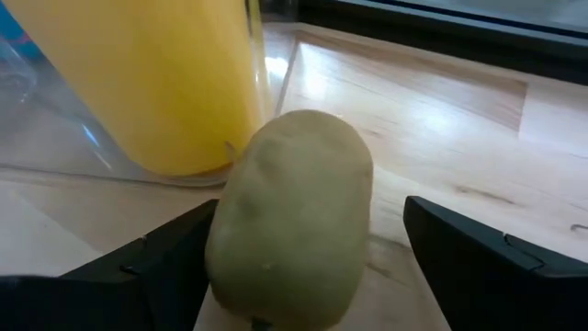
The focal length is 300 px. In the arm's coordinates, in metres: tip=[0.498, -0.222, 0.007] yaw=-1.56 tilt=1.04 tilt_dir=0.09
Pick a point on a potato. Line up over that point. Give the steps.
Potato: pixel (293, 216)
Going straight down, the gripper lands at: (322, 216)
Offset right in the image ≈ -0.006 m
Offset up in the image ≈ -0.016 m
Image right, in the arm's axes = (cos(yaw), sin(yaw)) = (cos(-1.56), sin(-1.56)) = (0.011, -1.000)
Image up, in the arm's axes = (-sin(yaw), cos(yaw)) = (1.000, 0.011)
Move = offset right × image right + offset up × image up = -0.006 × (0.011, -1.000) + (-0.016) × (1.000, 0.011) = (-0.016, 0.006) m
Goal = tip + move = (0.498, -0.222) + (-0.016, 0.006) = (0.482, -0.216) m
Length of the move = √((-0.016)² + 0.006²) = 0.017 m
Lined up to begin with (within 0.02 m)? 0.017 < 0.02, so yes
